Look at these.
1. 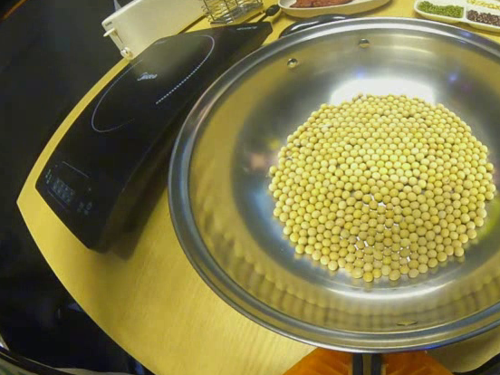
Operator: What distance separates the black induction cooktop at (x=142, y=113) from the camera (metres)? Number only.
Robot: 0.306
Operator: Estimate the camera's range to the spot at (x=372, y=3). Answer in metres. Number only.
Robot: 0.340
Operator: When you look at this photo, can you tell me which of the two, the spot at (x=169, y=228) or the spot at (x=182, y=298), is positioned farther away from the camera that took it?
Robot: spot at (x=169, y=228)
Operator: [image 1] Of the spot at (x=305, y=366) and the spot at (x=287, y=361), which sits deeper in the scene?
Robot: spot at (x=287, y=361)
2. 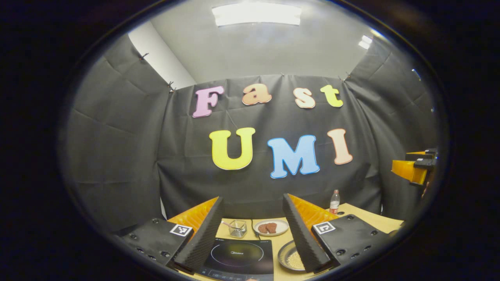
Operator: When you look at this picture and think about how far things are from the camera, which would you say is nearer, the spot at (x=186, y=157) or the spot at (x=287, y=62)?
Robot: spot at (x=186, y=157)
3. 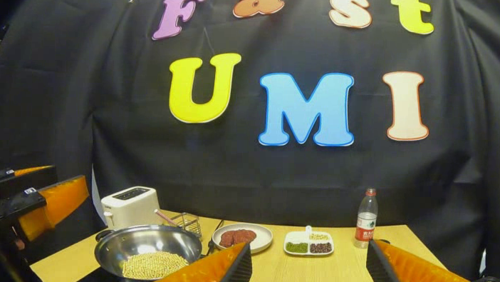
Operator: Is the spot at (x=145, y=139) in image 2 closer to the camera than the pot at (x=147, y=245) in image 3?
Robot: No
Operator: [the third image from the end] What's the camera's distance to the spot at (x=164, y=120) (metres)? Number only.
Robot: 0.280
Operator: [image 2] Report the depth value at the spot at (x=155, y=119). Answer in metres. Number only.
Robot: 0.914
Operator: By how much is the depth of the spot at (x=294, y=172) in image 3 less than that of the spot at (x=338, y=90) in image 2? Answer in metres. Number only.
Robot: 0.172
